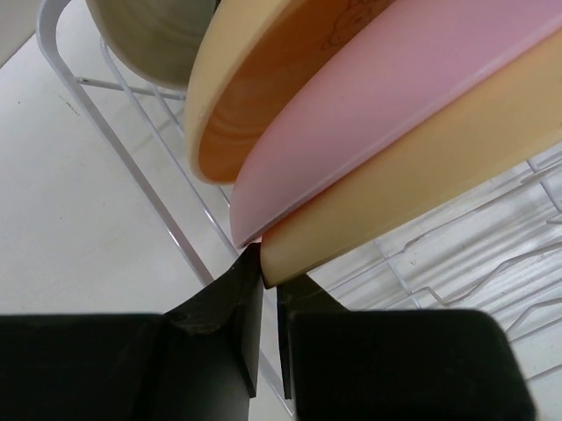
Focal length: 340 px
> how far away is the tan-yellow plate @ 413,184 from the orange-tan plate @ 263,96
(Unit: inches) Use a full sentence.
As the crow flies, the orange-tan plate @ 263,96 to the tan-yellow plate @ 413,184 is 4.1 inches.
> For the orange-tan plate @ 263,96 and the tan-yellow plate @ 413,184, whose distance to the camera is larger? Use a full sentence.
Out of the orange-tan plate @ 263,96 and the tan-yellow plate @ 413,184, the one further from the camera is the orange-tan plate.
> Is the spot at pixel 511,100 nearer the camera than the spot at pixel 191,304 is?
Yes
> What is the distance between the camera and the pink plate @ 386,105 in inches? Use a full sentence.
Relative to the camera, the pink plate @ 386,105 sits at a depth of 2.8 inches.
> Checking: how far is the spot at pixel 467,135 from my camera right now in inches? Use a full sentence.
From the lens, the spot at pixel 467,135 is about 2.6 inches away.
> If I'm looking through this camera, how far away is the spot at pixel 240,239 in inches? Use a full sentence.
The spot at pixel 240,239 is at a depth of 4.5 inches.
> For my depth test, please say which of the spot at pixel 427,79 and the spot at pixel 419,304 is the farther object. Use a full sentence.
Between the spot at pixel 427,79 and the spot at pixel 419,304, the one lying at greater depth is the spot at pixel 419,304.
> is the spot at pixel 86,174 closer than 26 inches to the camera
Yes
